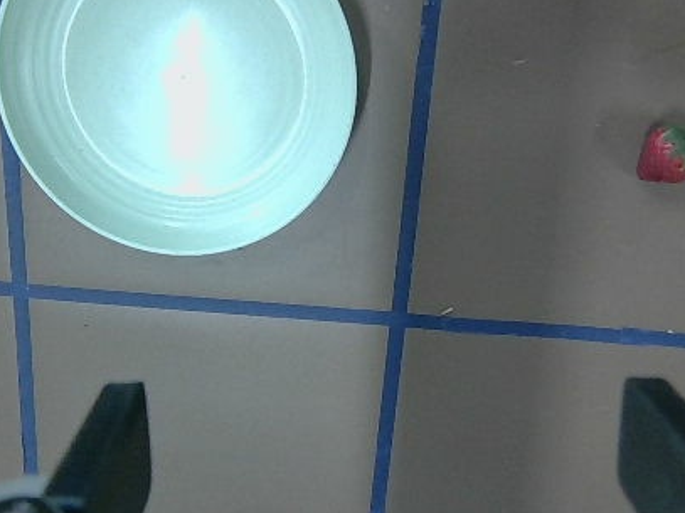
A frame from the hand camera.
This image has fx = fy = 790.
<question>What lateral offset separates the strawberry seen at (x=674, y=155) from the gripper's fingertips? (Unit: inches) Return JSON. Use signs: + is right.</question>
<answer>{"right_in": 6.5}</answer>
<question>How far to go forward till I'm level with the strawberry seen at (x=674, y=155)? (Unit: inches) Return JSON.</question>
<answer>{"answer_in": 10.5}</answer>
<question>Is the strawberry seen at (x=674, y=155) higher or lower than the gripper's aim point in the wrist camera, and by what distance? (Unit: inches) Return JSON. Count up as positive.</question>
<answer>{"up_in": 0.4}</answer>
